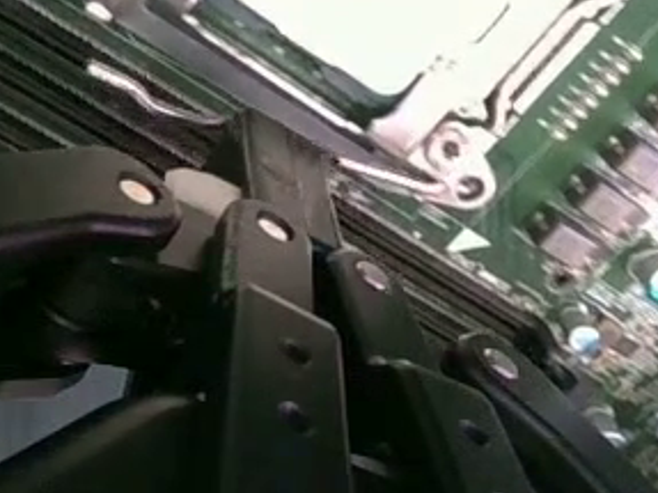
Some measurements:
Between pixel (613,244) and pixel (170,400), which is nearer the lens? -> pixel (170,400)
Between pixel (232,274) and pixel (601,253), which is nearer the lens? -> pixel (232,274)
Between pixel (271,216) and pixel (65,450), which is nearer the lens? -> pixel (65,450)
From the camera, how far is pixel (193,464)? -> 78 millimeters
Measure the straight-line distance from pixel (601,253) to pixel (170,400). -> 133 millimeters
